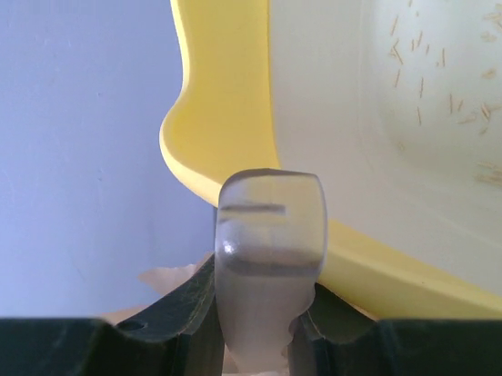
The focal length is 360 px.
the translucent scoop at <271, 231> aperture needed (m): 0.027
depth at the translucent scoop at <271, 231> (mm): 87
